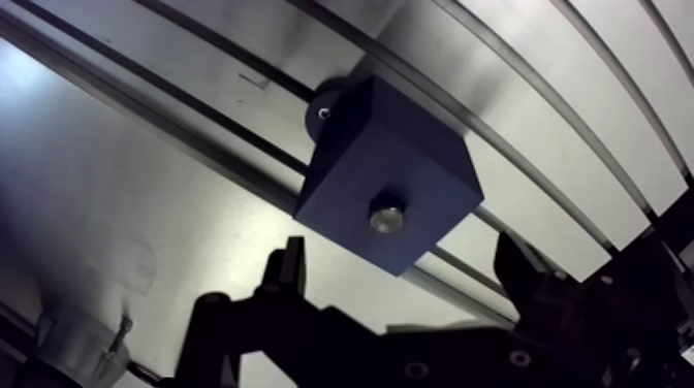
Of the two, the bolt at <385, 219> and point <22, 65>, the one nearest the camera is the bolt at <385, 219>.
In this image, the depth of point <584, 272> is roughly 31.0cm.
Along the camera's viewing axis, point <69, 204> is 31.8cm out.
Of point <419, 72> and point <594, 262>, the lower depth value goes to point <419, 72>.
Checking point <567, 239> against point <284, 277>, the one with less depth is point <284, 277>.
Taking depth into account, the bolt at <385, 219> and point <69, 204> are 30.1cm apart.
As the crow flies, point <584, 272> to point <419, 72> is 24.4cm.
